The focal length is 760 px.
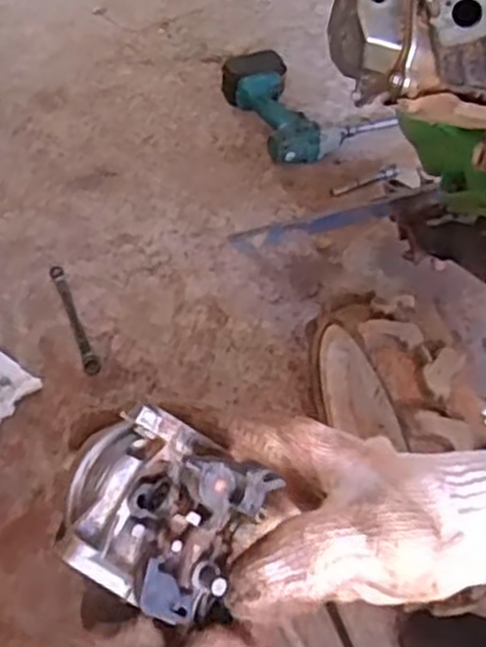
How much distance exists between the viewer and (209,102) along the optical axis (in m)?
1.475

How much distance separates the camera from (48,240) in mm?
1232

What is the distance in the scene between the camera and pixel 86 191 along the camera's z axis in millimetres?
1306

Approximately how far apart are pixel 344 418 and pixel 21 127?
888 millimetres

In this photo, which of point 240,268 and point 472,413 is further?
point 240,268

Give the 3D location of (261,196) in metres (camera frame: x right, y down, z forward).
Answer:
(0.033, -0.220, 1.291)

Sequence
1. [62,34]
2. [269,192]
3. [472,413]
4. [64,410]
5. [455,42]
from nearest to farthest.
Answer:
[455,42] → [472,413] → [64,410] → [269,192] → [62,34]

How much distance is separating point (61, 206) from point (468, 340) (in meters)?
0.690

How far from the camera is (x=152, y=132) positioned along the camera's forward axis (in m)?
1.420

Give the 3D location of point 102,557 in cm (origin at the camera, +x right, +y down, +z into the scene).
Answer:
(-4.6, 7.5, 26.8)

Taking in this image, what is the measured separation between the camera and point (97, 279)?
1.174 meters

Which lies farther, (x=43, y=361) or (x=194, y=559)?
(x=43, y=361)

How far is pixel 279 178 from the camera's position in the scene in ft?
4.312

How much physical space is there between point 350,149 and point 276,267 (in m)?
0.317

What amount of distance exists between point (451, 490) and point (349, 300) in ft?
1.535

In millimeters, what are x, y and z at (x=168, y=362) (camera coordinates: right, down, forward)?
(-102, 49, 1074)

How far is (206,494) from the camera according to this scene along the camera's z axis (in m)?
0.266

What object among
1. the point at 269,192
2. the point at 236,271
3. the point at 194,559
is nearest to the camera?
the point at 194,559

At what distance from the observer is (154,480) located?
278mm

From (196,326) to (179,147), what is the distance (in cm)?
43.3

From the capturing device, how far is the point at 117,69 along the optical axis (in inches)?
61.16

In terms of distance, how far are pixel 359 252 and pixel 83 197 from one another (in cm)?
48.1
